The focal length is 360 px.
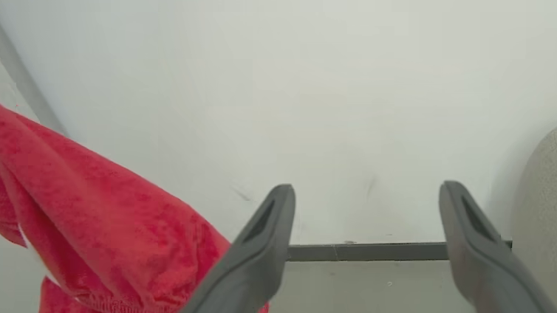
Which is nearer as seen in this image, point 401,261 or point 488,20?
point 488,20

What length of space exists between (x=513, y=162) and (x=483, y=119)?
87 millimetres

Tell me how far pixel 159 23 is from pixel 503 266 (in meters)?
0.619

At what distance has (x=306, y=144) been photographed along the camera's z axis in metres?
0.622

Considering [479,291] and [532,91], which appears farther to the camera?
[532,91]

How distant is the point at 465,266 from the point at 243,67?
547 millimetres

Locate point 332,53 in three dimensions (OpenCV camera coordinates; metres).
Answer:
(0.077, -0.146, 0.526)

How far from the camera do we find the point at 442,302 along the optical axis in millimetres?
586

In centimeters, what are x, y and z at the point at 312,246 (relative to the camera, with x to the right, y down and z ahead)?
(7.0, 18.5, 74.7)

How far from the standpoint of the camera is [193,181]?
2.489ft

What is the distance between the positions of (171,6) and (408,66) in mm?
354

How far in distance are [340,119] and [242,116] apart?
0.167 m

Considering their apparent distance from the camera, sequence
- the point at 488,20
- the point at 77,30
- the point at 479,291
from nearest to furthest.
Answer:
the point at 479,291
the point at 488,20
the point at 77,30

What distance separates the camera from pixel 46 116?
0.773m

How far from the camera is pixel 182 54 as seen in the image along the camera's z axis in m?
0.614

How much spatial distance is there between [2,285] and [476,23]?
0.841m

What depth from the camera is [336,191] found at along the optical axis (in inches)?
25.71

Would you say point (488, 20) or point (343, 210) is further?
point (343, 210)

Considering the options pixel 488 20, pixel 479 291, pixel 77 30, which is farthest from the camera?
pixel 77 30

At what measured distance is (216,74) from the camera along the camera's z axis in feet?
2.007

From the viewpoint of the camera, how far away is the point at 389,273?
67.9cm

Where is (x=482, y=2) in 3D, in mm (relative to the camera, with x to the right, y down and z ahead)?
(247, -190, 422)

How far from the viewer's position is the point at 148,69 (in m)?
0.651
